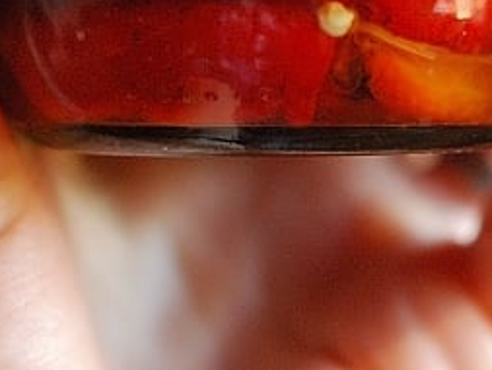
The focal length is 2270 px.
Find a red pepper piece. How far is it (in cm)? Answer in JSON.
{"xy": [168, 65], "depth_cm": 28.3}
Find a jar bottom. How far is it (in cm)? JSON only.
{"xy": [275, 141], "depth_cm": 28.8}
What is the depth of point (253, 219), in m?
0.402
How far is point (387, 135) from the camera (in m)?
0.292
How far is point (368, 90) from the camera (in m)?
0.285
